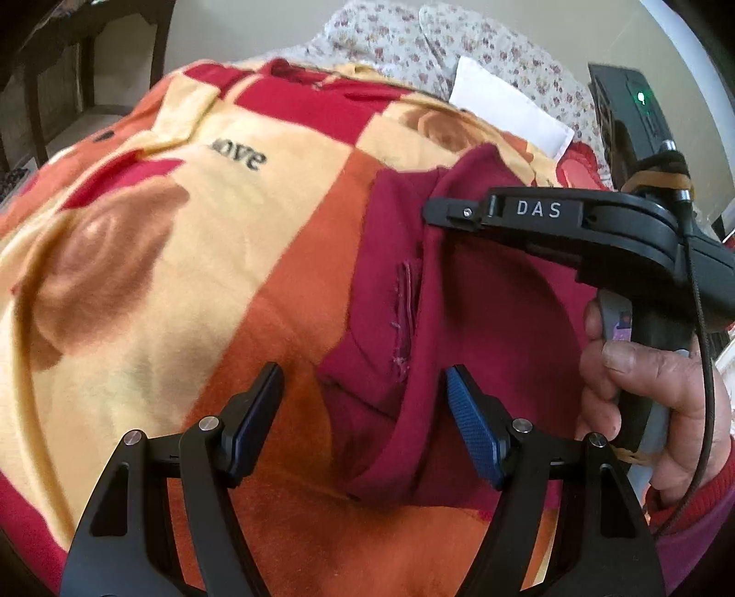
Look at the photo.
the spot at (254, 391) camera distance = 89 millimetres.
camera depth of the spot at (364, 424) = 123 millimetres.
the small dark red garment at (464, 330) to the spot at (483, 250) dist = 52 millimetres.
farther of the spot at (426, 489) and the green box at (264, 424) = Can't see any green box.
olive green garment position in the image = Not in frame.
